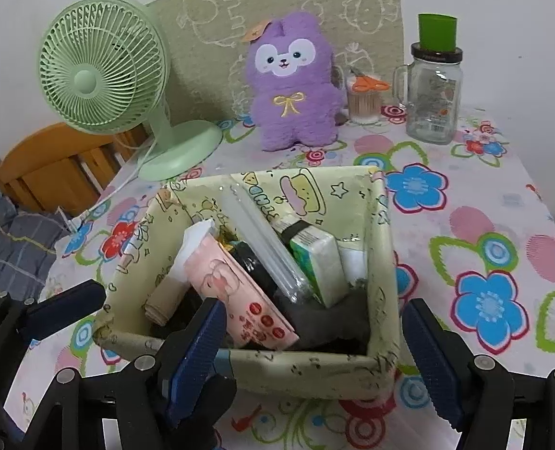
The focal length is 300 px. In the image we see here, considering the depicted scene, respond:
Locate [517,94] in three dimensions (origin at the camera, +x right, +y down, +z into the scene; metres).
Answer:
(0.442, -0.253, 0.379)

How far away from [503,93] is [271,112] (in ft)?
1.418

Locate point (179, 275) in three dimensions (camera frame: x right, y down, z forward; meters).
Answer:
(-0.076, 0.039, 0.218)

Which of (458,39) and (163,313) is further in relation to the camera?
(458,39)

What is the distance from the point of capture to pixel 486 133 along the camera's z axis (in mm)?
368

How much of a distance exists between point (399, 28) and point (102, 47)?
1.430 feet

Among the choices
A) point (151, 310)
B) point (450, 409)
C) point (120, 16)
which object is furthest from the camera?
point (120, 16)

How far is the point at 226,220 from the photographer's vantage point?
27.6 centimetres

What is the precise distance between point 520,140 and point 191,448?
692 millimetres

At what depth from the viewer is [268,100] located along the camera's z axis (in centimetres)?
39.8

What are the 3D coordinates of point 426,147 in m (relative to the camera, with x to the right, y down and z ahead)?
(0.208, -0.112, 0.371)

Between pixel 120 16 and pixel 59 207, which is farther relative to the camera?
pixel 59 207

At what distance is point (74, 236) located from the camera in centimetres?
42.7

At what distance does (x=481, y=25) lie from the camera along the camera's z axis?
319 mm

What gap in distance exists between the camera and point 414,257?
0.260m

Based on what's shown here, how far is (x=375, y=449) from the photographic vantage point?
0.158 metres

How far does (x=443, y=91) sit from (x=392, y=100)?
0.475ft

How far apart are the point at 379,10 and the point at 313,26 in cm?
11.3

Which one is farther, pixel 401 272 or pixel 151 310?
pixel 401 272

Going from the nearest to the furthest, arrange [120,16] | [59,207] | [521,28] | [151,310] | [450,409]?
[450,409] → [151,310] → [120,16] → [521,28] → [59,207]

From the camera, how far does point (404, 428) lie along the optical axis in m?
0.162

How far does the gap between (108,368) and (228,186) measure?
232mm

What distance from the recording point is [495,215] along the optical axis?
26.5 centimetres
